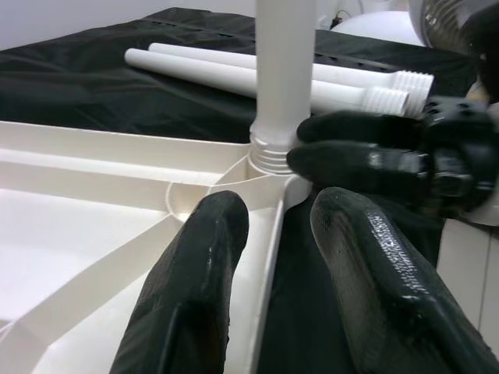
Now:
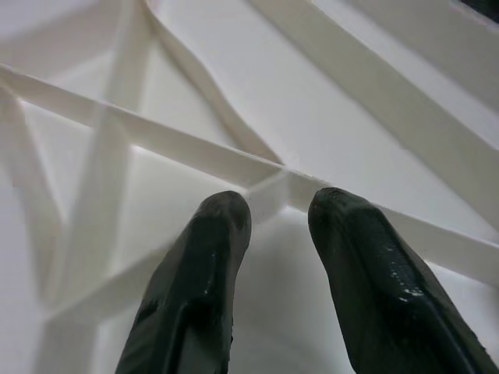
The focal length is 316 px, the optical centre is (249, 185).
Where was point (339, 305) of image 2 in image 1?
on the gripper
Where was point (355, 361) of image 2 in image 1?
on the gripper
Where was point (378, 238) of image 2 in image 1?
on the gripper
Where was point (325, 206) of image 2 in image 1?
on the gripper
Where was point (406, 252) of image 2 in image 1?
on the gripper
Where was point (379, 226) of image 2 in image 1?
on the gripper
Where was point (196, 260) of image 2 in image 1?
on the gripper
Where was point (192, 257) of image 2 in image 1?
on the gripper
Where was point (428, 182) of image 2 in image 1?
out of view
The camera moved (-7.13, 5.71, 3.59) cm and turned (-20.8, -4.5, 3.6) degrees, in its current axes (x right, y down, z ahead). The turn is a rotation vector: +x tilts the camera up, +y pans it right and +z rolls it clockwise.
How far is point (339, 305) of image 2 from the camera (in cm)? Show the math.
In image 1: it moves with the camera, so can't triangulate
Depth by eye: about 7.5 cm
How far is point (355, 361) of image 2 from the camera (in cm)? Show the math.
In image 1: it moves with the camera, so can't triangulate
Depth by eye: about 6.8 cm
